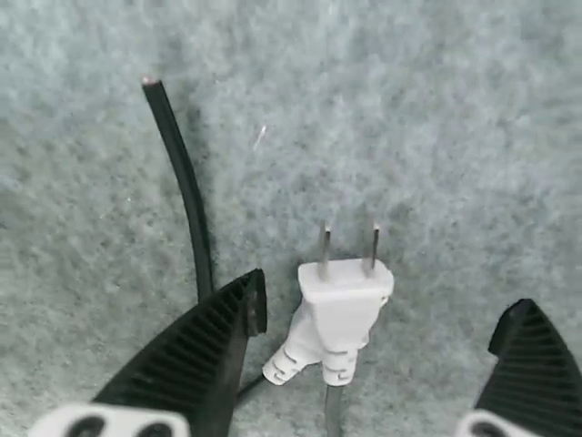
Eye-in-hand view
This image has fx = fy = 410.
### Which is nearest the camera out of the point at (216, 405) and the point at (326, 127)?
The nearer one is the point at (216, 405).

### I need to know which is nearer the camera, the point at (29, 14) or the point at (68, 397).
The point at (29, 14) sits closer.

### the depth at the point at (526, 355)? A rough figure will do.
The point at (526, 355) sits about 10 centimetres away.

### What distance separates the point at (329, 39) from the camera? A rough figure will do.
11 centimetres, roughly.

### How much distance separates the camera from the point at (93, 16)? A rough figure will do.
That's 11 centimetres.

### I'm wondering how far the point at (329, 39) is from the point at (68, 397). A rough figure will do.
approx 17 centimetres

